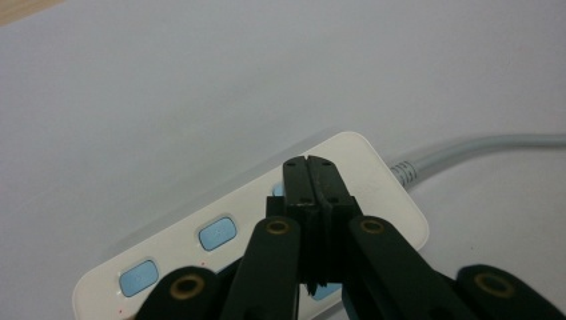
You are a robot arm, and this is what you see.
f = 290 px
camera range to the strip located at (381, 180): 150 millimeters
straight-line distance the strip located at (381, 180) to pixel (442, 251): 59 millimeters
pixel (87, 86) z distance from camera: 214 millimeters
pixel (135, 80) depth from viewpoint: 214 millimeters
direct distance pixel (106, 279)–pixel (135, 80): 142 millimeters
lens-to-pixel (442, 251) distance: 164 millimeters
